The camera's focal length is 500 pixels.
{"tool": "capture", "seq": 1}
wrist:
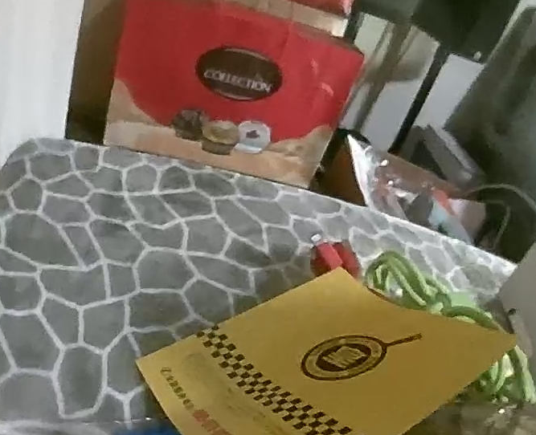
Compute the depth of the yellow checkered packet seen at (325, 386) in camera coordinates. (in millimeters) 183 mm
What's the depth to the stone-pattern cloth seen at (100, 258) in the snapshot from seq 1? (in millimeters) 262 mm
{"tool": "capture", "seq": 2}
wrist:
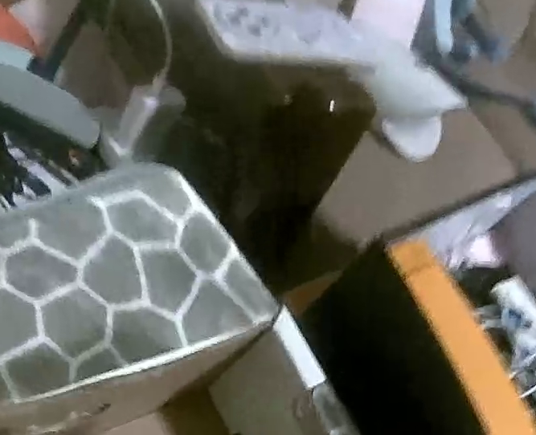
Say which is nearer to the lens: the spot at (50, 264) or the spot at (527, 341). The spot at (50, 264)
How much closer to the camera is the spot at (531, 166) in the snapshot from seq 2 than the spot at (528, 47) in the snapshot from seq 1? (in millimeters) 170 mm
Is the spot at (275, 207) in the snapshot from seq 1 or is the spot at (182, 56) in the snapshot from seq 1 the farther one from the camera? The spot at (182, 56) in the snapshot from seq 1
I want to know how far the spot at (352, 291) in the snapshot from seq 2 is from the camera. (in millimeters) 214 mm
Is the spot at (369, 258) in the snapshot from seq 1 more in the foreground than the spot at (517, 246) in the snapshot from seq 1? Yes
